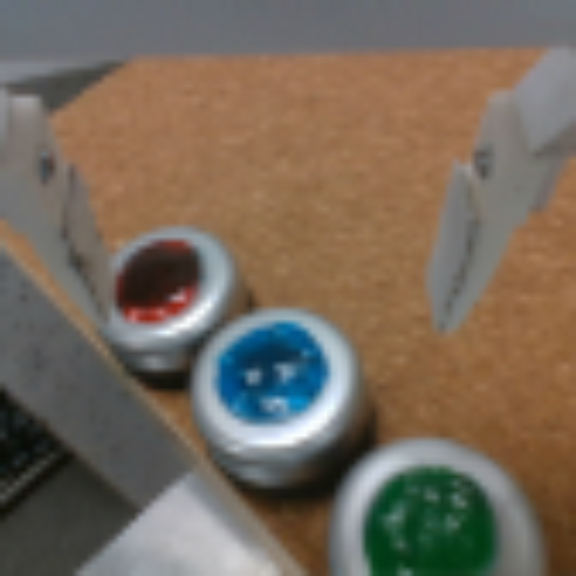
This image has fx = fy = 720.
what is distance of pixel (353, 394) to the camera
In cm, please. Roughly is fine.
27 cm
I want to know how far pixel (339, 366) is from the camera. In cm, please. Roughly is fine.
27 cm
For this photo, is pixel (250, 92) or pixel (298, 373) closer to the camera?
pixel (298, 373)
